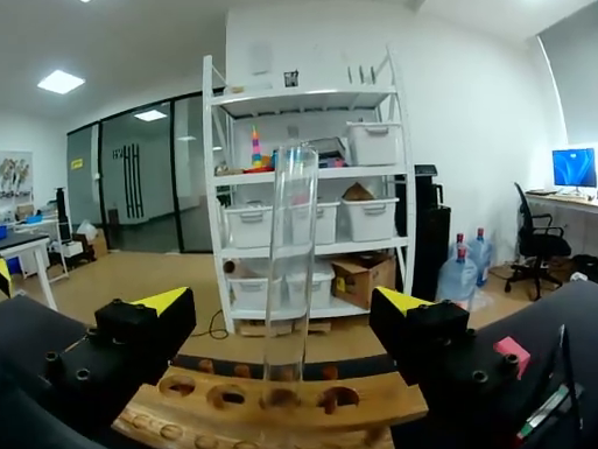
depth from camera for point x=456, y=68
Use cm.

152.5 cm.

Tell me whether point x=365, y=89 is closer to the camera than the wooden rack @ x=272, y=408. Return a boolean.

False

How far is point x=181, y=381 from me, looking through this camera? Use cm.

11.4 cm.

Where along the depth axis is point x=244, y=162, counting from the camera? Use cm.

174.9 cm.

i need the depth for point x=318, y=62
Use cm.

160.7 cm.

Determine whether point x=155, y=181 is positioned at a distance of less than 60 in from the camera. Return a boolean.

False

